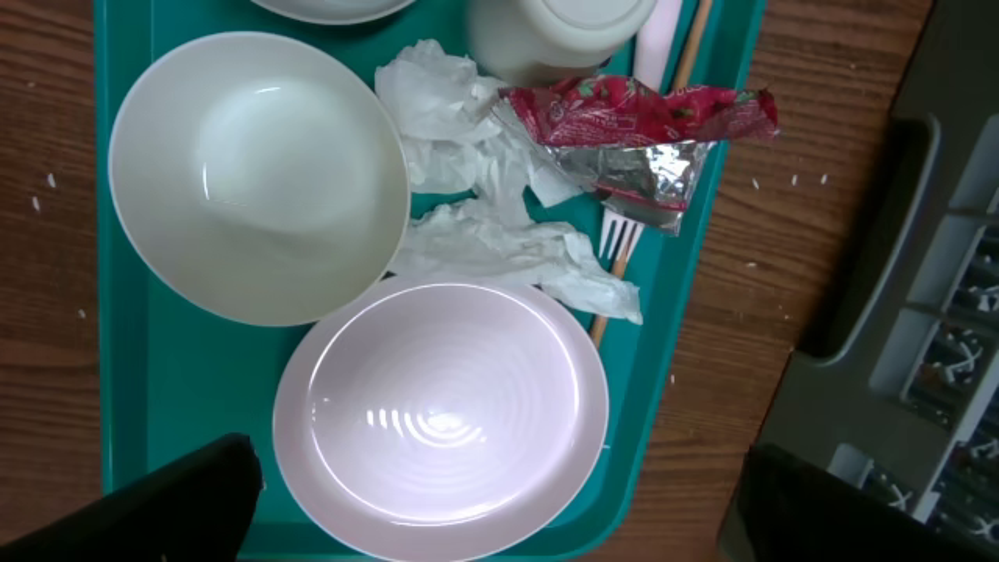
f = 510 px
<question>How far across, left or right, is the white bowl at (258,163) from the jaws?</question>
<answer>11.7 cm left</answer>
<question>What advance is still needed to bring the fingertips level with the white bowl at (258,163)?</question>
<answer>17.4 cm</answer>
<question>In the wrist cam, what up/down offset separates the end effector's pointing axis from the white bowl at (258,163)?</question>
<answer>1.7 cm up</answer>
